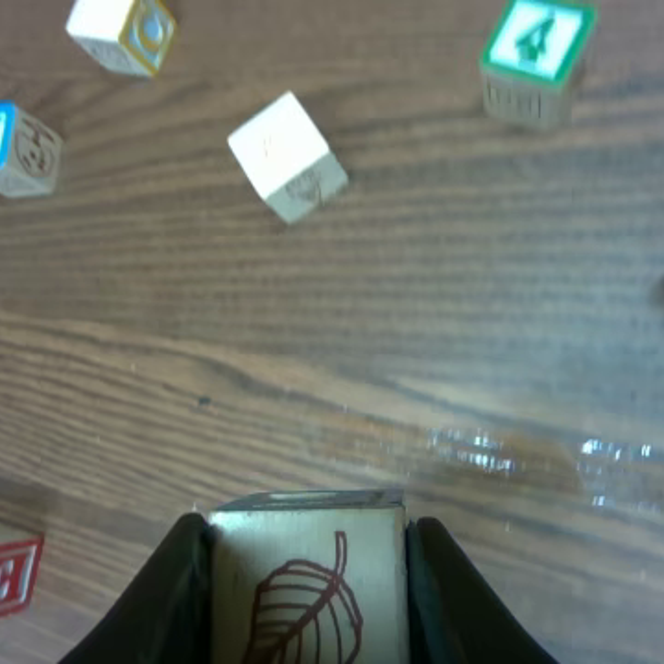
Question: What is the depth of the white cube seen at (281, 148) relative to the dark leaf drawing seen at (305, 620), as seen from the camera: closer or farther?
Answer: farther

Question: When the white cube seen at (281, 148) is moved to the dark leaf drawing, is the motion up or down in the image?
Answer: down

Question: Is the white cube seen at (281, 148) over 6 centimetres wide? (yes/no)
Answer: no

